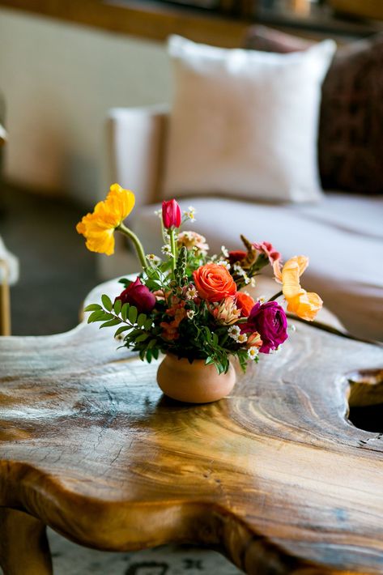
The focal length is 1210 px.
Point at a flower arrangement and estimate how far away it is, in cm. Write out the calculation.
Location: (193, 291)
Edge pixels: (77, 230), (308, 320)
Size in pixels = √((308 − 77)² + (320 − 230)²) = 248 px
Actual size ≈ 34.8 cm
Depth = focal length × actual size / size in pixels = 1210 × 34.8 / 248 = 169.8 cm
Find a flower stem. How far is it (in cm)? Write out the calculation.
Location: (134, 243)
Edge pixels: (121, 222), (146, 266)
Size in pixels = √((146 − 121)² + (266 − 222)²) = 51 px
Actual size ≈ 7.4 cm
Depth = focal length × actual size / size in pixels = 1210 × 7.4 / 51 = 175.6 cm
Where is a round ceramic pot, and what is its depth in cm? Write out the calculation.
Location: (193, 381)
Edge pixels: (157, 374), (233, 386)
Size in pixels = √((233 − 157)² + (386 − 374)²) = 77 px
Actual size ≈ 11.1 cm
Depth = focal length × actual size / size in pixels = 1210 × 11.1 / 77 = 174.4 cm
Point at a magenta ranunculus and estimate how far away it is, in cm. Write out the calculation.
Location: (267, 325)
Edge pixels: (258, 301), (274, 348)
Size in pixels = √((274 − 258)² + (348 − 301)²) = 50 px
Actual size ≈ 6.8 cm
Depth = focal length × actual size / size in pixels = 1210 × 6.8 / 50 = 164.6 cm
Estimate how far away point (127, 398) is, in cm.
176.6
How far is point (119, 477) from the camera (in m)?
1.571
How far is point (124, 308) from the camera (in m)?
1.687
